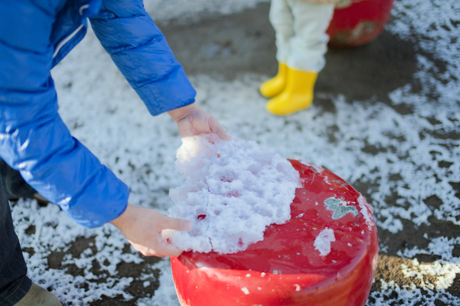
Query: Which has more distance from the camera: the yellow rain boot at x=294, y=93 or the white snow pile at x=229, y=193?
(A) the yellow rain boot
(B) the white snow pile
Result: A
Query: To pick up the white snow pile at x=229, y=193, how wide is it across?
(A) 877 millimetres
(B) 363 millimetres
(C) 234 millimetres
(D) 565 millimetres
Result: C
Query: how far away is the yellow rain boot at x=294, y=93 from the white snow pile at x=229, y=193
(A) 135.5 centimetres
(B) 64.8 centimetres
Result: B
